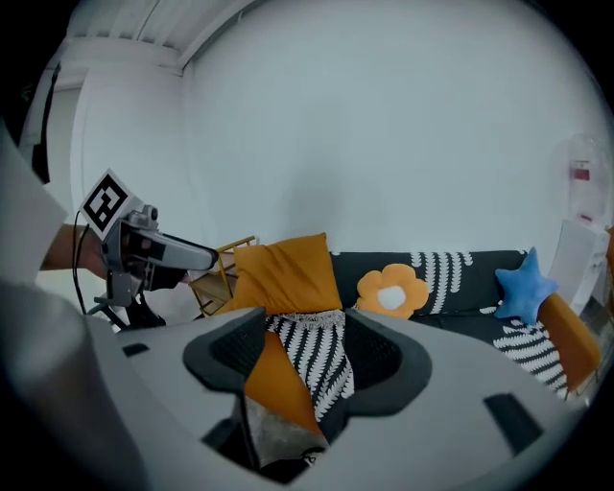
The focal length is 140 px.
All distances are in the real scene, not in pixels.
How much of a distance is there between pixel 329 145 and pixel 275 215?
1.631ft

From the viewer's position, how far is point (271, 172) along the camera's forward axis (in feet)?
2.592

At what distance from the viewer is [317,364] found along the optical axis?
0.437m

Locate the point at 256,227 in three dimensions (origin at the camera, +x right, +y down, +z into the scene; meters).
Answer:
(-0.354, -0.097, 0.957)

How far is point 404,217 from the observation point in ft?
1.994

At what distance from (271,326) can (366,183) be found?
83.5 centimetres

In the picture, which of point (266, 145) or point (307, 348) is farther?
point (266, 145)

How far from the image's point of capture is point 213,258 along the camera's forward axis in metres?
0.164

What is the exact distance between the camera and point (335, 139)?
0.610m

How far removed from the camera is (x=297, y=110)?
0.614m

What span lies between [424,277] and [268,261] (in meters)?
0.747

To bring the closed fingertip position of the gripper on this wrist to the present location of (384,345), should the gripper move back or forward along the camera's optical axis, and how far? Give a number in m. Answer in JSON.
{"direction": "back", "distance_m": 0.058}

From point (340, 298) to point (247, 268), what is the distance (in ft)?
1.648

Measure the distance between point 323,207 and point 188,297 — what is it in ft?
4.778

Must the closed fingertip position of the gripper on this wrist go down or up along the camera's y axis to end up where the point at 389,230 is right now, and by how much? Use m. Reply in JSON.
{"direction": "up", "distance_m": 0.108}

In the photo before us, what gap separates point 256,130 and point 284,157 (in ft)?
0.932

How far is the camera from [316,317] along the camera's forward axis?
2.178 feet

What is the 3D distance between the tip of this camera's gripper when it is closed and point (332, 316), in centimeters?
65.1

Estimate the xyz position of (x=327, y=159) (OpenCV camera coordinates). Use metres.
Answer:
(0.096, -0.409, 0.659)

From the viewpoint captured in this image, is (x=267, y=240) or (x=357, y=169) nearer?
(x=357, y=169)

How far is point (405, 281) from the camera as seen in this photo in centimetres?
54.5

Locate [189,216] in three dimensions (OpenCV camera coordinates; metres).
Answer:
(-1.178, -0.255, 1.189)

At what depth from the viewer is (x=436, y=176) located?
1.606 feet

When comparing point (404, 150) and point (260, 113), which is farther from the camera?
point (260, 113)

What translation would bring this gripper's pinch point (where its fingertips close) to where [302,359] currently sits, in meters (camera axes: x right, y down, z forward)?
(-0.015, 0.403, 0.366)
